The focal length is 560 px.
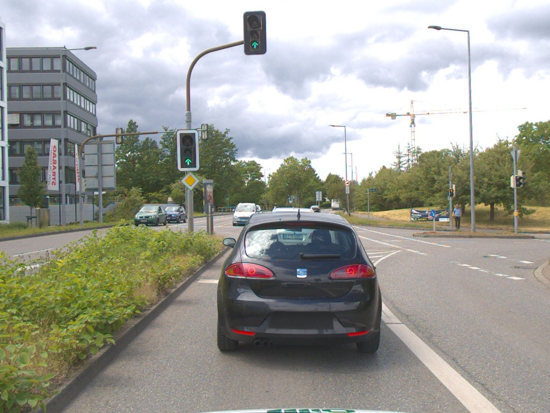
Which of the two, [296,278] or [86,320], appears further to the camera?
[86,320]

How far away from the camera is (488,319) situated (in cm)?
773

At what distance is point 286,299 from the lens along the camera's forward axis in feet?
17.0

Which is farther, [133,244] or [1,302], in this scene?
[133,244]

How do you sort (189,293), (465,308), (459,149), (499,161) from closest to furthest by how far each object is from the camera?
(465,308) → (189,293) → (499,161) → (459,149)

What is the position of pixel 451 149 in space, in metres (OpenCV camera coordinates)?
(17.41, -5.35, 54.51)

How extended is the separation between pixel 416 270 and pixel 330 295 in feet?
30.5

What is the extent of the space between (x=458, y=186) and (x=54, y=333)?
38.7 meters

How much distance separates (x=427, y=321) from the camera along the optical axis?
7.58 meters

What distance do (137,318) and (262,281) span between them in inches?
95.5

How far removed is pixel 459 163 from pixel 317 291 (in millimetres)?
44756

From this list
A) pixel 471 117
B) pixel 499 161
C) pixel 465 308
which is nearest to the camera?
pixel 465 308

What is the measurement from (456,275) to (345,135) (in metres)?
52.7

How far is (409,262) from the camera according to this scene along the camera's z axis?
51.8ft

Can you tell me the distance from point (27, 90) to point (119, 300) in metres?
73.2

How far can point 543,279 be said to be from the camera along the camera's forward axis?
11.7 meters

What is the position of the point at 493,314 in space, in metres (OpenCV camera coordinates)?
(3.22, 1.50, 8.12)

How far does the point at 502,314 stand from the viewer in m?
8.09

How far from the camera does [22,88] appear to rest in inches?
2770

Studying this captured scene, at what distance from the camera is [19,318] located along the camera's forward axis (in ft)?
16.6

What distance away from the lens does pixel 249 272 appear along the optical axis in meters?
5.33

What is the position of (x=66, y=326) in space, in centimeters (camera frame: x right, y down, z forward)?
(-206, 112, 552)

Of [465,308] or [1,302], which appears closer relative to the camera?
[1,302]
